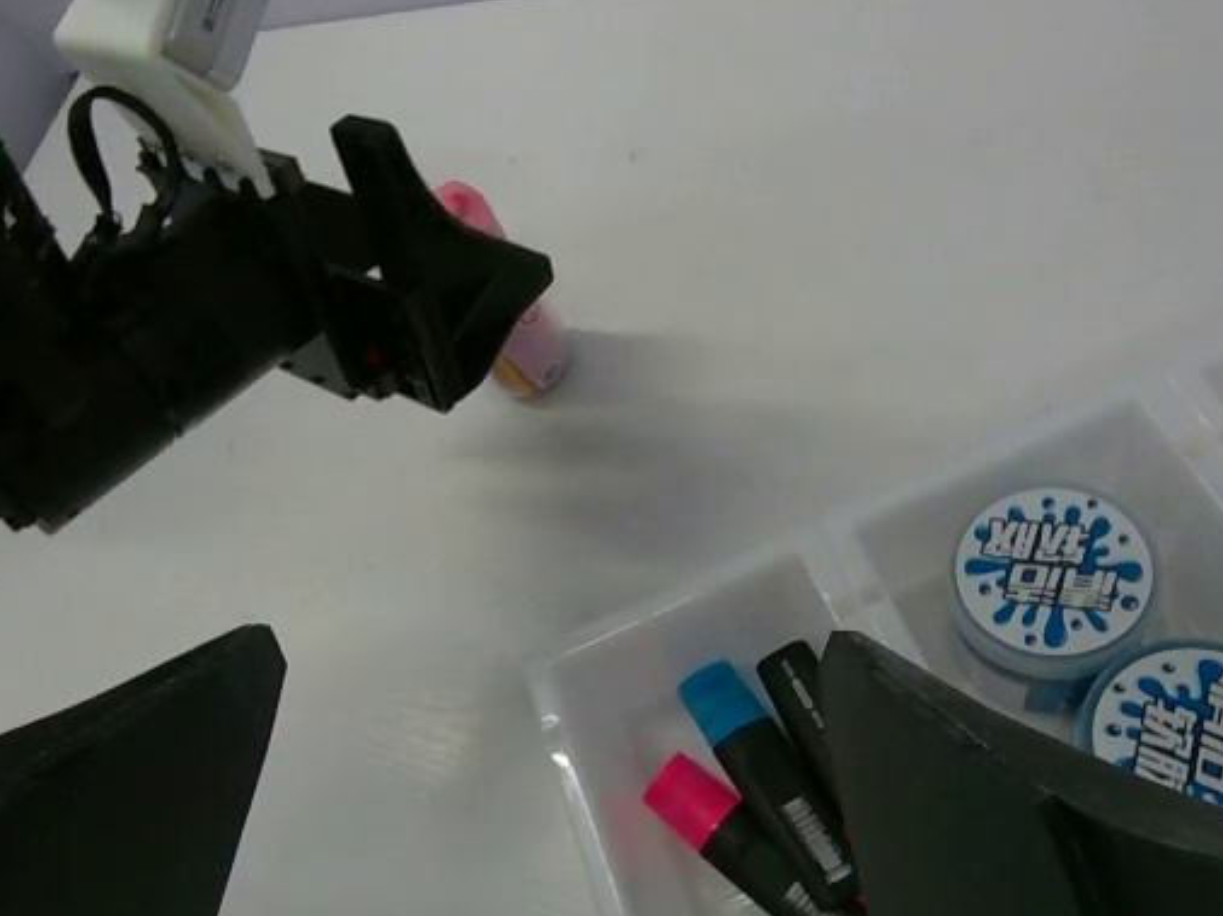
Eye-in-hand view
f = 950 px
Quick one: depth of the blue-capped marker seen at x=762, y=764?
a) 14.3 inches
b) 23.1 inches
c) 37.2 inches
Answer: a) 14.3 inches
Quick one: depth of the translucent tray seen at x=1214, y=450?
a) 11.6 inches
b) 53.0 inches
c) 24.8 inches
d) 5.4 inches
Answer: a) 11.6 inches
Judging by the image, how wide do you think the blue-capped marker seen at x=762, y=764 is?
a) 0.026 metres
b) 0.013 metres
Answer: a) 0.026 metres
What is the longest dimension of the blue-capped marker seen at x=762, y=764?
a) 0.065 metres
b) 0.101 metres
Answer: b) 0.101 metres
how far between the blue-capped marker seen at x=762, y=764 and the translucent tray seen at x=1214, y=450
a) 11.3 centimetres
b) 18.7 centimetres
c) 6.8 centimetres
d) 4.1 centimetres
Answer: b) 18.7 centimetres
